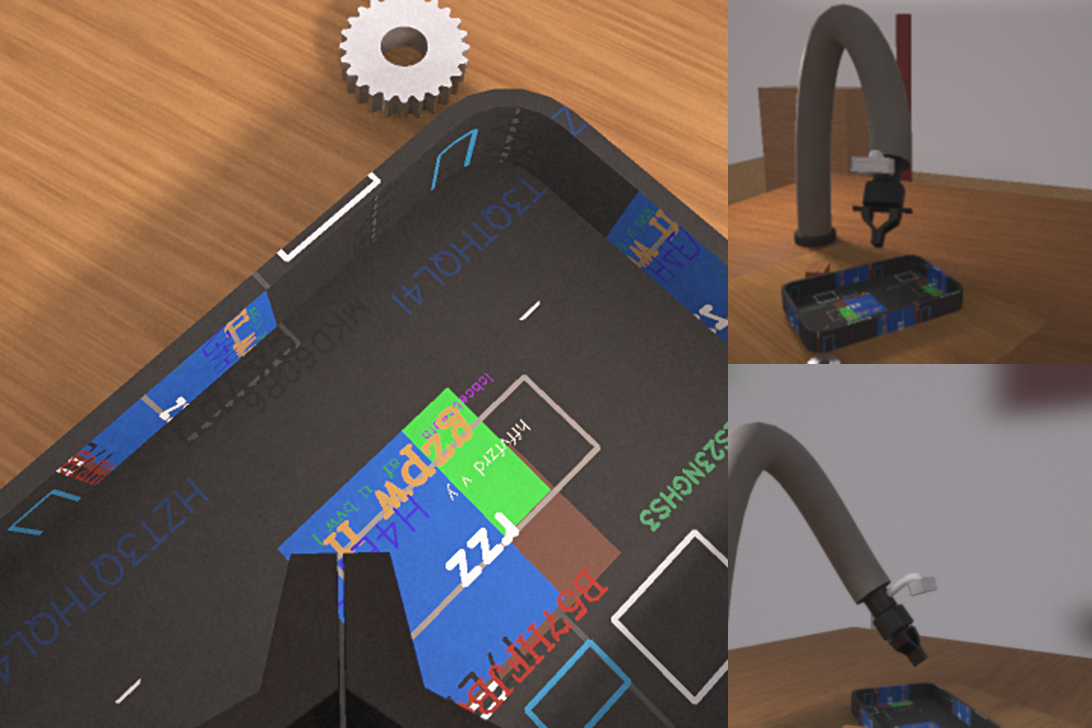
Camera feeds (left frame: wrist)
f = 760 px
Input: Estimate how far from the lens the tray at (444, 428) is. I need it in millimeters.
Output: around 210 mm
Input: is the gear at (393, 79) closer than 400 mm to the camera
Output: yes
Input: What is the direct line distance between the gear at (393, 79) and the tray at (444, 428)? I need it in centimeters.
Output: around 10.8 cm
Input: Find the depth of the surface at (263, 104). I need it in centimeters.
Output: around 24.2 cm
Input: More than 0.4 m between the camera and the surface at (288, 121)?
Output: no
